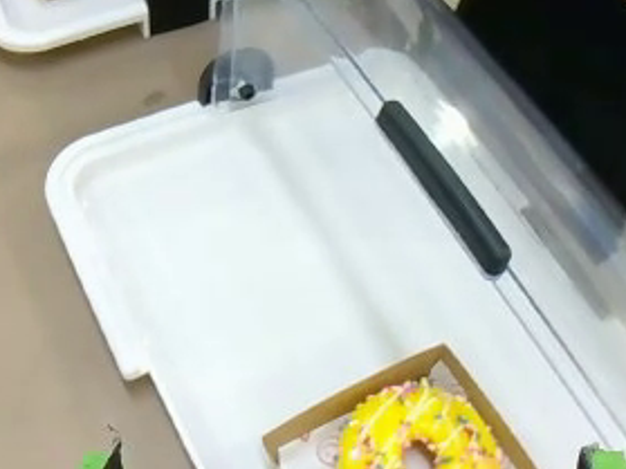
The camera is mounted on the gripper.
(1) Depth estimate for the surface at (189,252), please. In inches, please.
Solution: About 20.8 inches.
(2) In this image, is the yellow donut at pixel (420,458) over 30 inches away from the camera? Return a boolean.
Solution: false
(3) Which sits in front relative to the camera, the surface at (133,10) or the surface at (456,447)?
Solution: The surface at (456,447) is closest.
